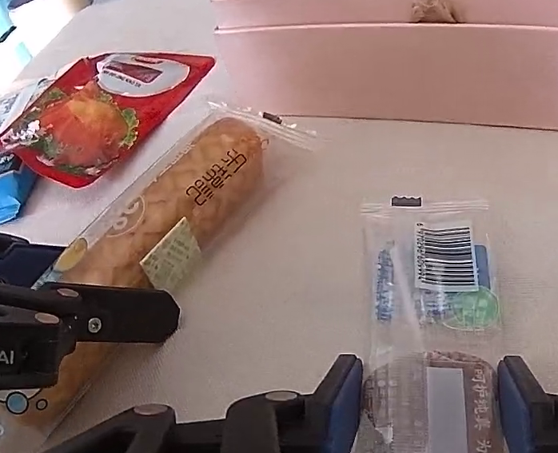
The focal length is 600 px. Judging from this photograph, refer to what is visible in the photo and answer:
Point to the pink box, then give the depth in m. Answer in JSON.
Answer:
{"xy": [443, 74], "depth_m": 0.231}

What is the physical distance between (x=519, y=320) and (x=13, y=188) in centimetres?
26.8

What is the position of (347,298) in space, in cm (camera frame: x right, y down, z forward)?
(2.3, 2.5, 20.3)

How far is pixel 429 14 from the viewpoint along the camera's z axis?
216 mm

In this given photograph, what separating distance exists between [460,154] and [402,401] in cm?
13.2

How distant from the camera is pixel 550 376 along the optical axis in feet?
0.515

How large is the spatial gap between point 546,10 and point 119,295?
0.179 m

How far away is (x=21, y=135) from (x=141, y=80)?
8.0cm

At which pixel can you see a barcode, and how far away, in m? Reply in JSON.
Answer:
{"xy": [447, 259], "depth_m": 0.162}

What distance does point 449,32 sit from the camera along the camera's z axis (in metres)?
0.216

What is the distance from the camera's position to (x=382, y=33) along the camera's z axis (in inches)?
9.07

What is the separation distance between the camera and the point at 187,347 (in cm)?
21.1

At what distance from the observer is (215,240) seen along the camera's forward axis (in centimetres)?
24.4

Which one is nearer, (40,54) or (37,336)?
(37,336)

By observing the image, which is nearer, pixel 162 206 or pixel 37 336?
pixel 37 336

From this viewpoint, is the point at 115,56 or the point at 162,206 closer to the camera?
the point at 162,206

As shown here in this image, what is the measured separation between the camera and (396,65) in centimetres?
23.8

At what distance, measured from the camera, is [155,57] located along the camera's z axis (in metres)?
0.367

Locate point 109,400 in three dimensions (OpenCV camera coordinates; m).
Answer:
(-0.064, 0.062, 0.205)
